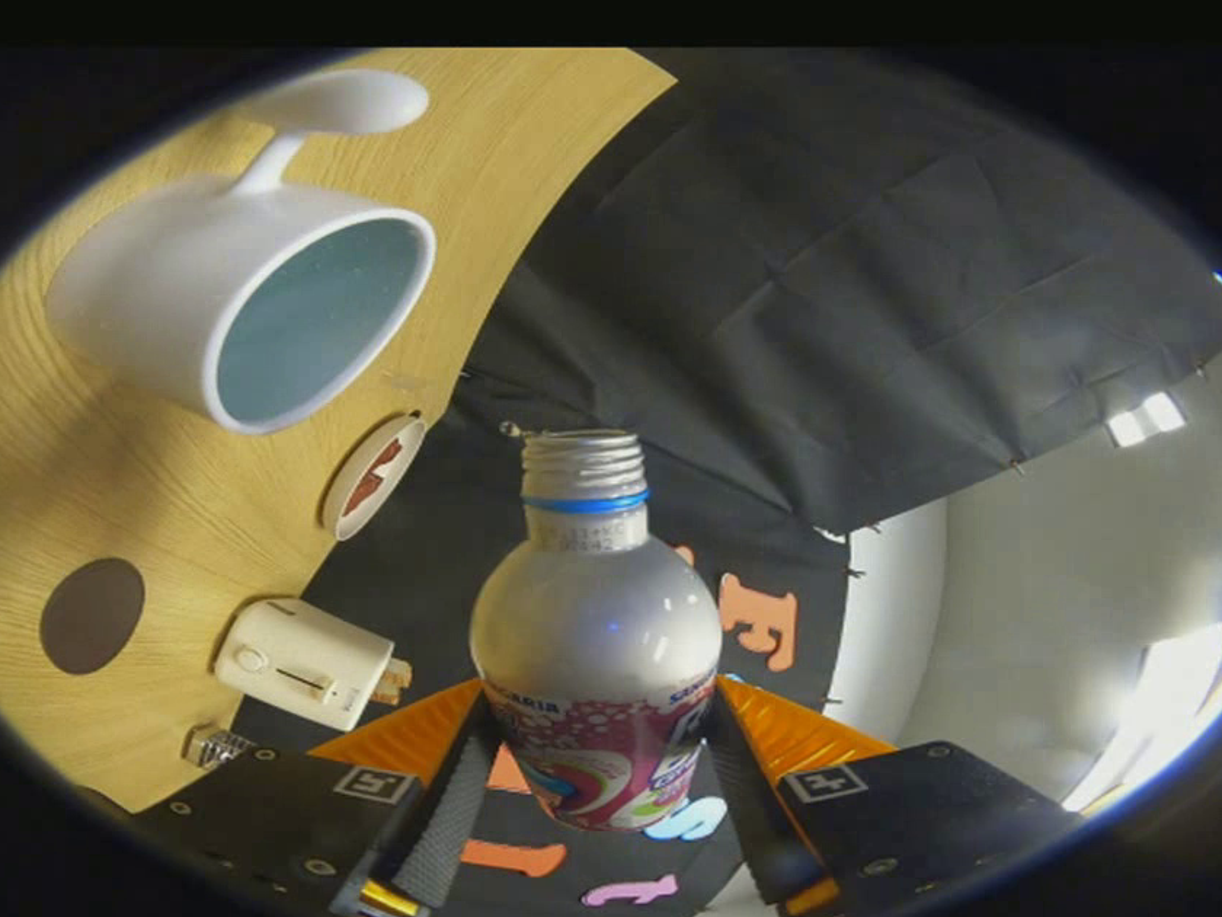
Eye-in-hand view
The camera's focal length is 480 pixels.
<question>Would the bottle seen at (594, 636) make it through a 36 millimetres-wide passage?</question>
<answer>no</answer>
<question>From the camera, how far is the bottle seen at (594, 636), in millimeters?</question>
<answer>98 millimetres</answer>
